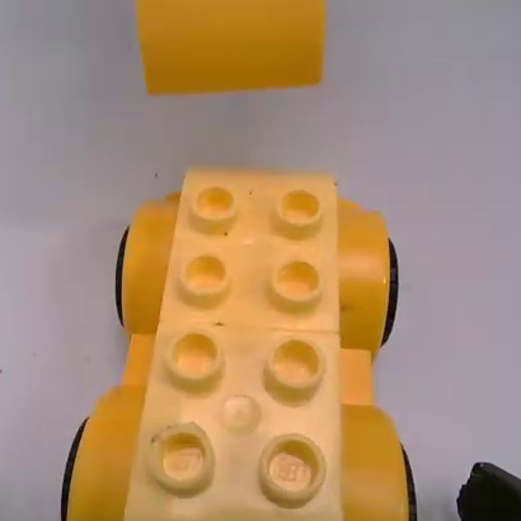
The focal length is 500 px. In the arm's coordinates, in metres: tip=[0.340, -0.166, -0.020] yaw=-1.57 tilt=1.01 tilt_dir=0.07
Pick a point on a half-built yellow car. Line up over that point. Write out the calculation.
Half-built yellow car: pixel (369, 489)
Where the gripper would land: (219, 489)
Offset right in the picture ≈ 0.025 m
Offset up in the picture ≈ -0.004 m
Picture right, in the arm's axes = (cos(yaw), sin(yaw)) = (cos(-1.57), sin(-1.57)) = (0.001, -1.000)
Picture up, in the arm's axes = (-sin(yaw), cos(yaw)) = (1.000, 0.001)
Move = offset right * picture right + offset up * picture up = 0.025 * (0.001, -1.000) + (-0.004) * (1.000, 0.001) = (-0.004, -0.025) m
New position = tip + move = (0.340, -0.166) + (-0.004, -0.025) = (0.336, -0.191) m
Distance to move = sqrt((-0.004)^2 + (-0.025)^2) = 0.025 m
Lined up before moving (within 0.02 m)? 0.025 >= 0.02, so no
